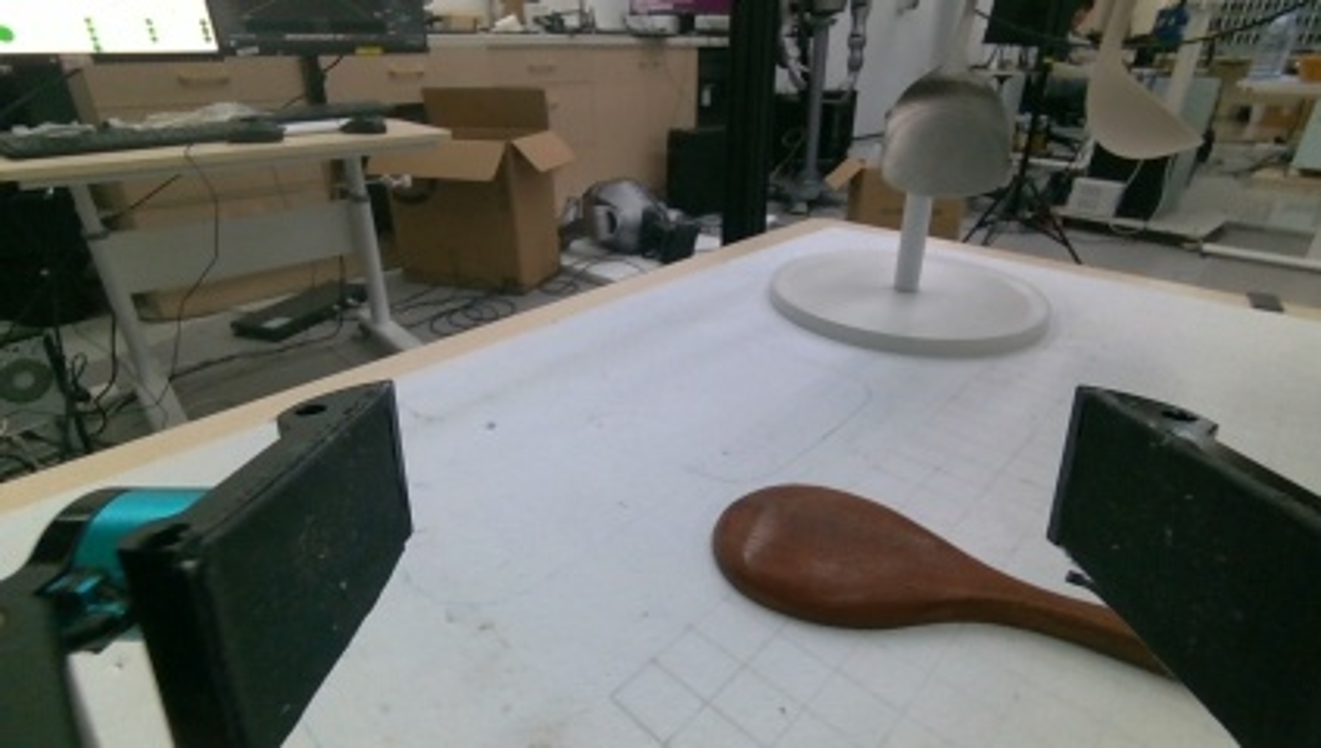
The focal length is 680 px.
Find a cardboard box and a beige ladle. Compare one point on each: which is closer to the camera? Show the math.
Cardboard box: at (475, 216), depth: about 228.6 cm
Beige ladle: at (1135, 126), depth: about 38.6 cm
Comparison: 38.6 < 228.6
Answer: beige ladle
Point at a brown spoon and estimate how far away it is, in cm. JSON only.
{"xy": [833, 559], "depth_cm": 25.2}
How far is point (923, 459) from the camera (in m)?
0.336
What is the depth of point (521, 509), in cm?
30.1
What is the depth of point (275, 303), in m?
2.193
